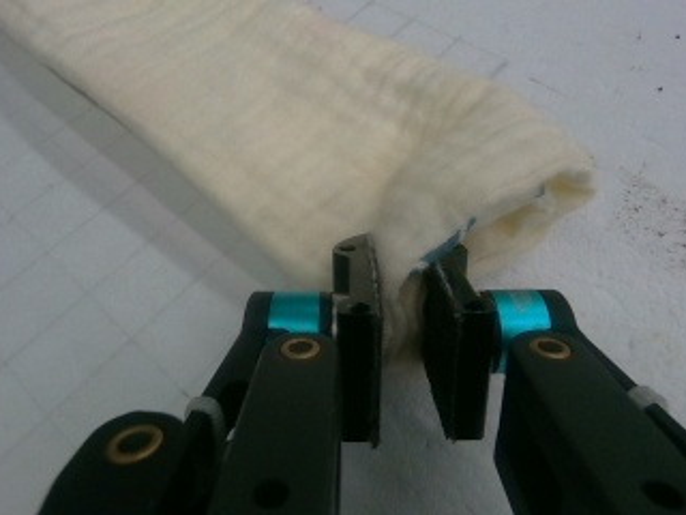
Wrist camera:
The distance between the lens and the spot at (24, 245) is 129 mm.
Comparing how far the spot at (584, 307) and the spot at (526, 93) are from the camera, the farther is the spot at (526, 93).
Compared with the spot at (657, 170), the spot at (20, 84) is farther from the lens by 34 mm.
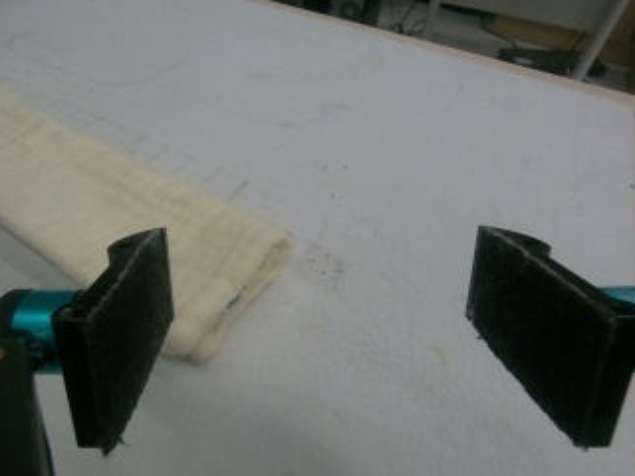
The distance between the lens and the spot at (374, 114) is 313 mm.
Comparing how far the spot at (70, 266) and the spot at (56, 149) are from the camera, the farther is the spot at (56, 149).
